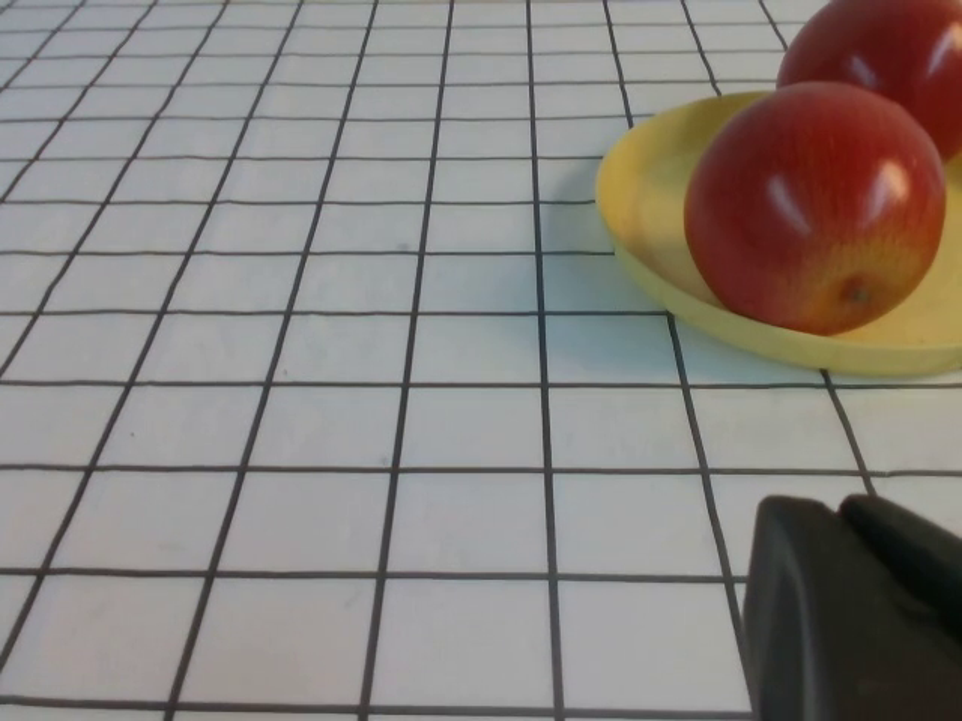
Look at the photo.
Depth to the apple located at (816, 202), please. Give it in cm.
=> 27.4 centimetres.
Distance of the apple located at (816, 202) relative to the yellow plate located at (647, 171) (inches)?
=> 5.2 inches.
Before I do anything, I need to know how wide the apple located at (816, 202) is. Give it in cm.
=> 7.9 centimetres.
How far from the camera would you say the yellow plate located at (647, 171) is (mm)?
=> 399 millimetres.
